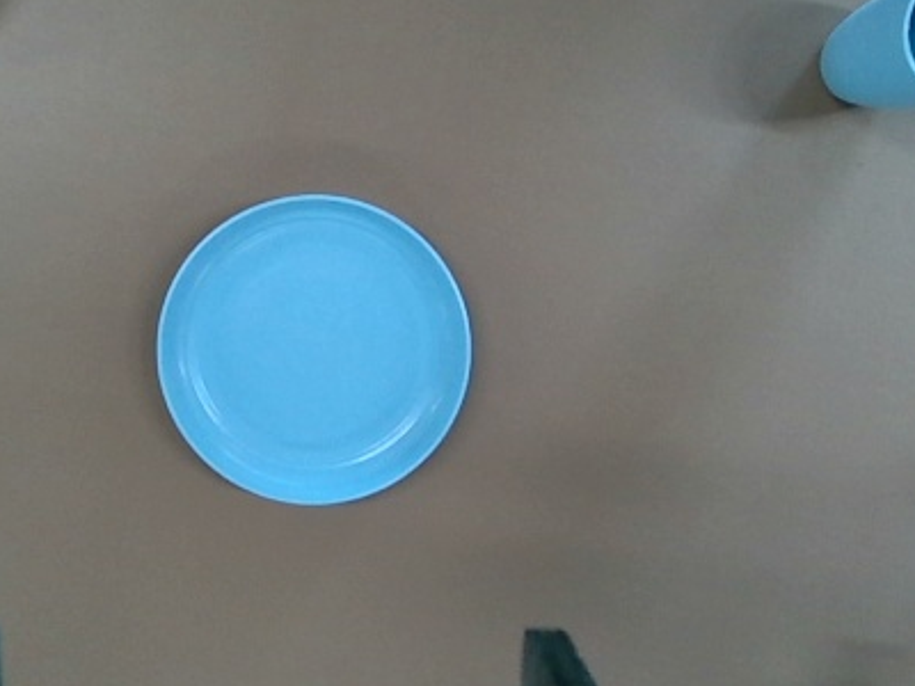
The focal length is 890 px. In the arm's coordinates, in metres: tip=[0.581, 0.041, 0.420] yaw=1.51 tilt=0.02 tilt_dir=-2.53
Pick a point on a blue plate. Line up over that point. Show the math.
Blue plate: at (314, 323)
Where the gripper would land: (313, 355)
Error right in the picture ≈ 0.001 m
Error up in the picture ≈ 0.021 m
Picture right, in the arm's axes = (cos(yaw), sin(yaw)) = (cos(1.51), sin(1.51)) = (0.061, 0.998)
Picture up, in the arm's axes = (-sin(yaw), cos(yaw)) = (-0.998, 0.061)
Move = error right × picture right + error up × picture up = 0.001 × (0.061, 0.998) + 0.021 × (-0.998, 0.061) = (-0.021, 0.002) m
Goal = tip + move = (0.581, 0.041) + (-0.021, 0.002) = (0.560, 0.043) m
Distance to move = √((-0.021)² + 0.002²) = 0.021 m
Lined up already (within 0.02 m)? 0.021 ≥ 0.02, so no
